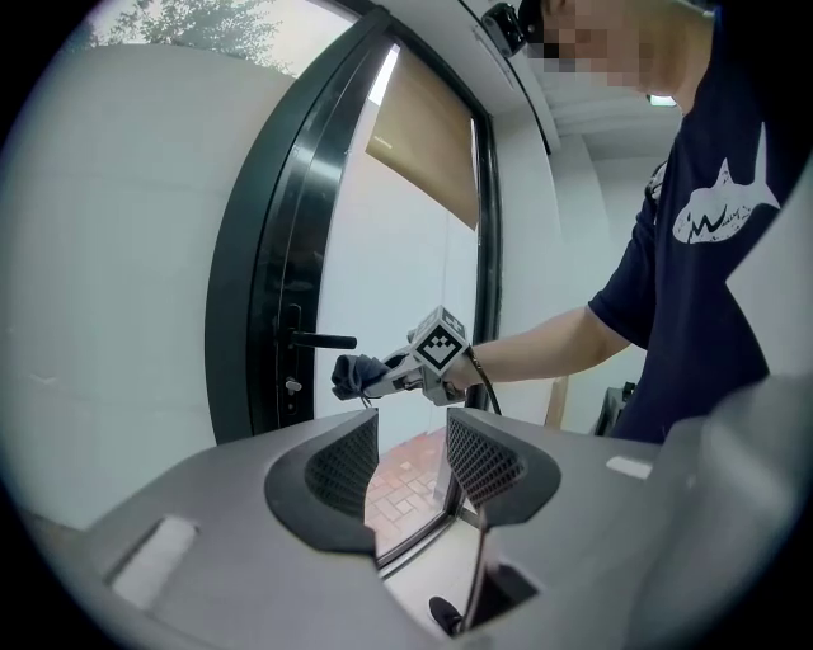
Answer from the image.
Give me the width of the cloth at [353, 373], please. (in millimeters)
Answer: about 81 millimeters
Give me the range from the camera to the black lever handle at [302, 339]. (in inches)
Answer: about 11.7 inches
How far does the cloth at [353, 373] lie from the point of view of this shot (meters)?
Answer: about 0.308 meters
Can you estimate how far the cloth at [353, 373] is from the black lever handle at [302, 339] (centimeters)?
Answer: about 10.4 centimeters
